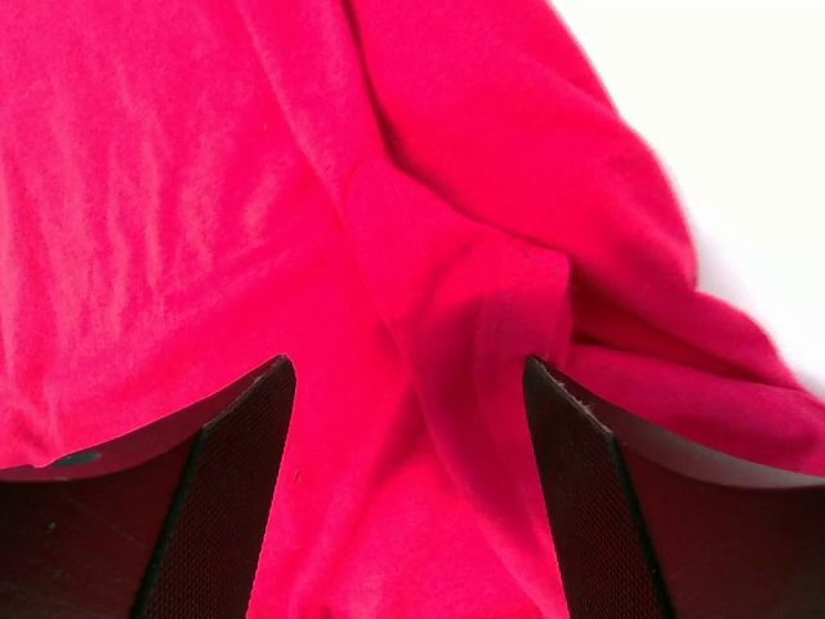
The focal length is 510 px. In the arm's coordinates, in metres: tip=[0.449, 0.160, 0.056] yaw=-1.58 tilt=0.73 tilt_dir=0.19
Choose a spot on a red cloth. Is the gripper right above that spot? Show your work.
Red cloth: at (400, 194)
Going straight down, the gripper lands at: (417, 352)
Gap right in the image ≈ -0.005 m
Gap up in the image ≈ 0.052 m
Image right, in the arm's axes = (cos(yaw), sin(yaw)) = (cos(-1.58), sin(-1.58)) = (-0.009, -1.000)
Image up, in the arm's axes = (-sin(yaw), cos(yaw)) = (1.000, -0.009)
Move = gap right × image right + gap up × image up = -0.005 × (-0.009, -1.000) + 0.052 × (1.000, -0.009) = (0.052, 0.005) m
New position = tip + move = (0.449, 0.160) + (0.052, 0.005) = (0.501, 0.165) m
Length of the move = √(0.052² + 0.005²) = 0.052 m
Lined up (within 0.02 m)? 0.052 ≥ 0.02, so no
